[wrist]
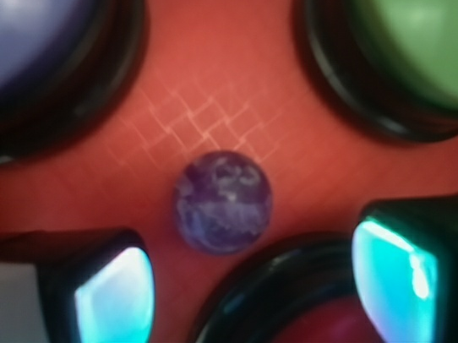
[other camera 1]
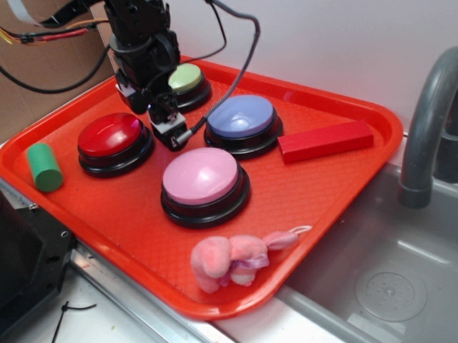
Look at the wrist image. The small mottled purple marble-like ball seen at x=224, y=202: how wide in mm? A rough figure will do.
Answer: 23 millimeters
